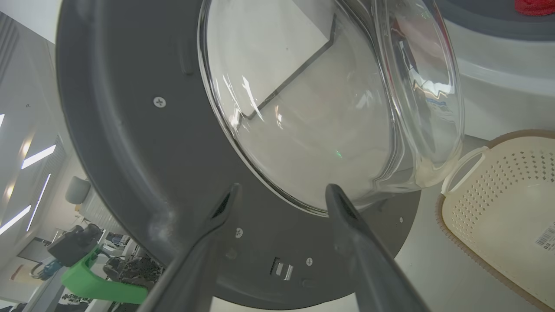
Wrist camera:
Tell me the distance from the viewpoint to point 455,17. A rough figure will do. Answer: Maybe 0.30 m.
Tell me the distance from the viewpoint to point 489,69. A rough figure will do. Answer: Maybe 0.33 m.
Tell me the distance from the viewpoint to point 458,47. A rough figure will do. Answer: Maybe 0.34 m.
Tell me the distance from the viewpoint to point 486,31. A rough figure will do. Answer: Maybe 0.29 m.
Tell me the distance from the viewpoint to point 488,107. A rough figure will do. Answer: Maybe 0.40 m.
Tell me the distance from the viewpoint to point 410,264. A rough figure will do. Answer: Maybe 0.58 m.
